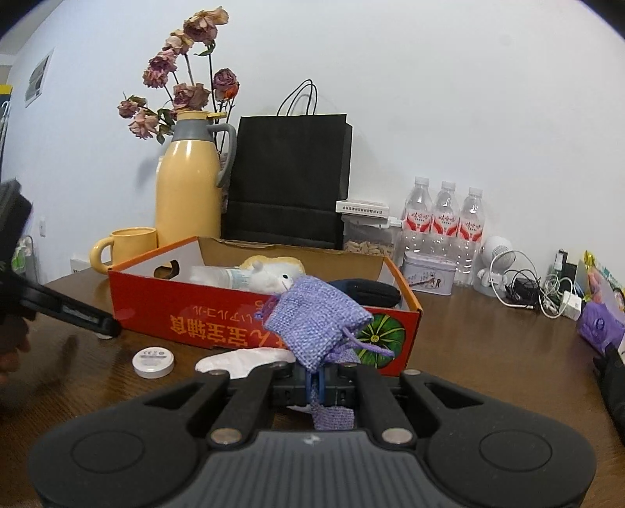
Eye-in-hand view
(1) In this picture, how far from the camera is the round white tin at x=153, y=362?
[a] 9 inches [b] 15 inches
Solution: [a]
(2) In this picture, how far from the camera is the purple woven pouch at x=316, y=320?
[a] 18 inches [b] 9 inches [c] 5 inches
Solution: [c]
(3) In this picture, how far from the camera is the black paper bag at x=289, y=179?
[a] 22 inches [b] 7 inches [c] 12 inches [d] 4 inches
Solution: [a]
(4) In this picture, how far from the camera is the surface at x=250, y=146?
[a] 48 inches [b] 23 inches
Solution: [b]
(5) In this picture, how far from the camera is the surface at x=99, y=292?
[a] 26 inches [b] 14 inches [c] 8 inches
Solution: [b]
